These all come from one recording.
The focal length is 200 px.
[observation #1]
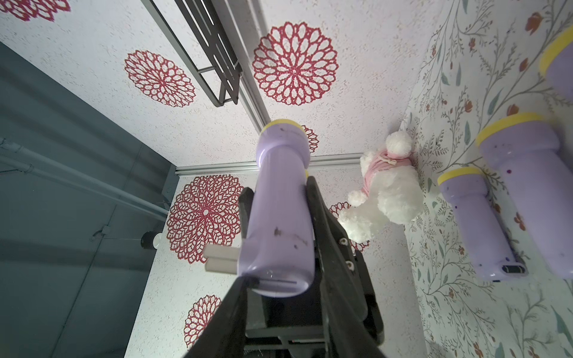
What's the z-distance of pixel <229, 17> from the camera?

39.9 centimetres

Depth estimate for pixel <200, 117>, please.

64.6 centimetres

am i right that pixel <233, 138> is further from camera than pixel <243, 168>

no

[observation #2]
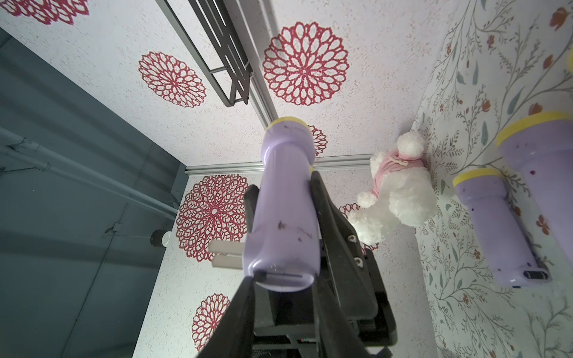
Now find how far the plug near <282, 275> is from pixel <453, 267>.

44.0 centimetres

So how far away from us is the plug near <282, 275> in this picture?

8.7 centimetres

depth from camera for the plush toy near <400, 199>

35.6 centimetres

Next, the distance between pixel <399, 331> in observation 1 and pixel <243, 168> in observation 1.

73.4 centimetres

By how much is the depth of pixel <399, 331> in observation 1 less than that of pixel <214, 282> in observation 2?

19.4 centimetres

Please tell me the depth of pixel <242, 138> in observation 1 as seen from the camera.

73.2 centimetres

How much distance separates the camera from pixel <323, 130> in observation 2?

66.3 centimetres

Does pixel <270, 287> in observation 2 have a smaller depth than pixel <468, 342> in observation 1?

yes

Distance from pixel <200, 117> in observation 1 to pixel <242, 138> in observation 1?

15.6 centimetres

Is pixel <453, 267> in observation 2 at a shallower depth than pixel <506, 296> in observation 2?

no

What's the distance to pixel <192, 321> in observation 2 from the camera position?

70.0 centimetres

